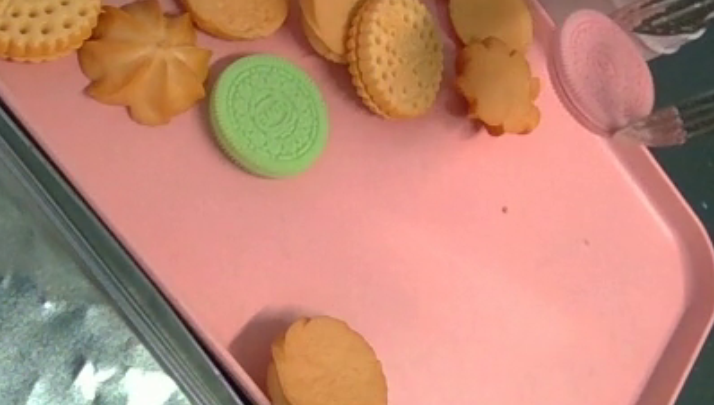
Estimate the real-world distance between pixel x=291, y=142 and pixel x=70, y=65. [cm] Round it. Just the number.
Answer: 7
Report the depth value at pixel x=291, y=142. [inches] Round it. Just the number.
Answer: 10
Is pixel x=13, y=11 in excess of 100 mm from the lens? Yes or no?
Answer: Yes
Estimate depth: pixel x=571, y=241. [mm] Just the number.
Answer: 335
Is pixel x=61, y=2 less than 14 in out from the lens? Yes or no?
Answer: Yes
